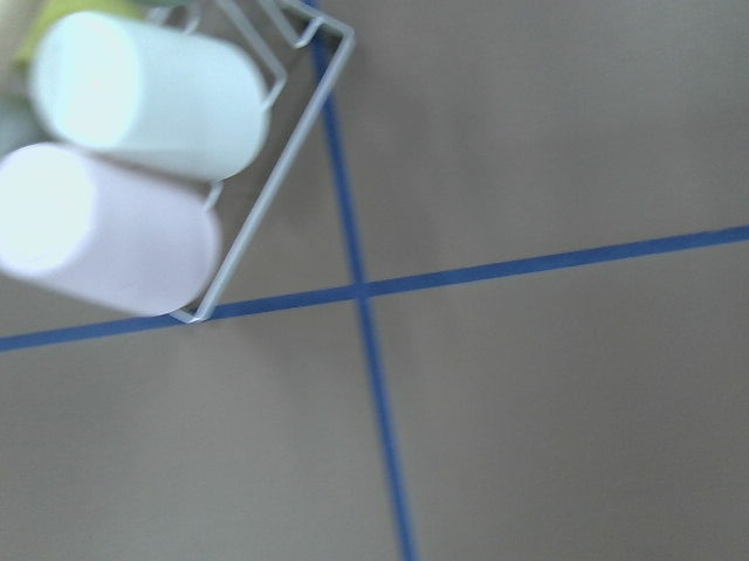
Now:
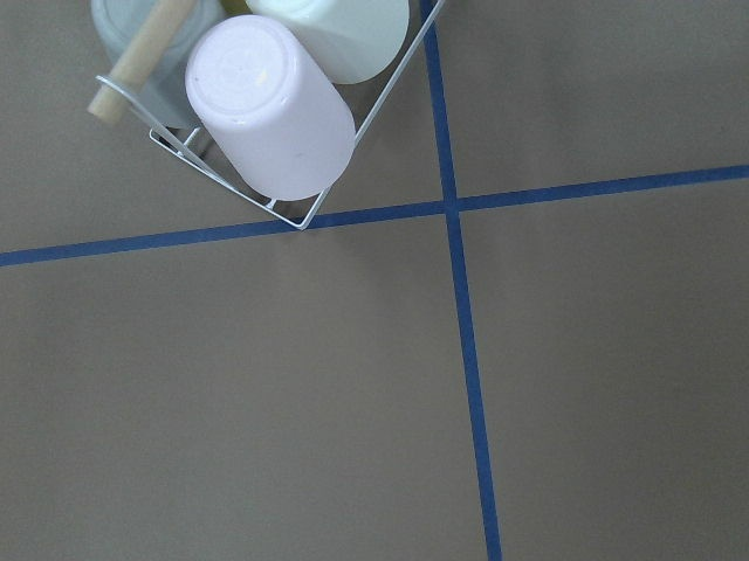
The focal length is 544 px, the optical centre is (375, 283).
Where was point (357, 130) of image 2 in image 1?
[257, 211]
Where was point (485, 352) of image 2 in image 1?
[399, 451]
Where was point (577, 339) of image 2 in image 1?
[500, 436]
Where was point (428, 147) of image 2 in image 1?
[333, 228]
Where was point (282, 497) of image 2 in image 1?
out of view
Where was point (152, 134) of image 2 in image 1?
hidden
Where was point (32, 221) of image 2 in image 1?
out of view
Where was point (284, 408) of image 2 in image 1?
[187, 515]
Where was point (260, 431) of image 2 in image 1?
[162, 540]
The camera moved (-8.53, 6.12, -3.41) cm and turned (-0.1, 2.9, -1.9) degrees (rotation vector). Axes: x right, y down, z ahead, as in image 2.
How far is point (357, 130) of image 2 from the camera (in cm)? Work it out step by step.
In image 1: (257, 211)
Lens distortion: small
Corrected for the turn = (257, 211) rotated by (0.1, -2.9, 1.9) degrees = (230, 205)
Parallax in x = 230 - 357 = -127 px
Pixels from centre = 230 - 375 = -145 px
Depth = (focal length * move right - pixels from centre * move ahead) / parallax = (544 * (-8.53) - (-145) * (-3.41)) / (-127) = (-4640.32 - 494.45) / (-127) = -5134.77 / (-127) = 40.4 cm
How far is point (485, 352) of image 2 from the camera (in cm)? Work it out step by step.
In image 1: (399, 451)
Lens distortion: small
Corrected for the turn = (399, 451) rotated by (0.1, -2.9, 1.9) degrees = (366, 450)
Parallax in x = 366 - 485 = -119 px
Pixels from centre = 366 - 375 = -9 px
Depth = (focal length * move right - pixels from centre * move ahead) / parallax = (544 * (-8.53) - (-9) * (-3.41)) / (-119) = (-4640.32 - 30.69) / (-119) = -4671.01 / (-119) = 39.3 cm
